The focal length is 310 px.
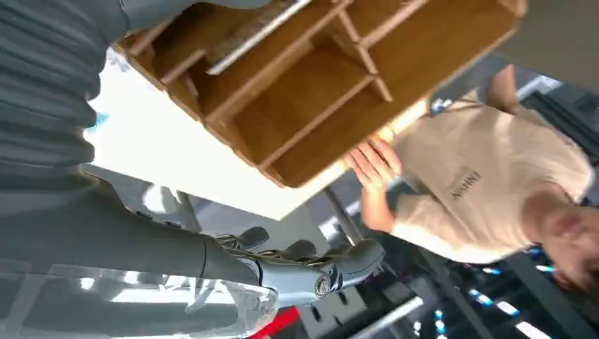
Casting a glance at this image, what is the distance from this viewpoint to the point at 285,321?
3.997 ft

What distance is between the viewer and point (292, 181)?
23.7 centimetres
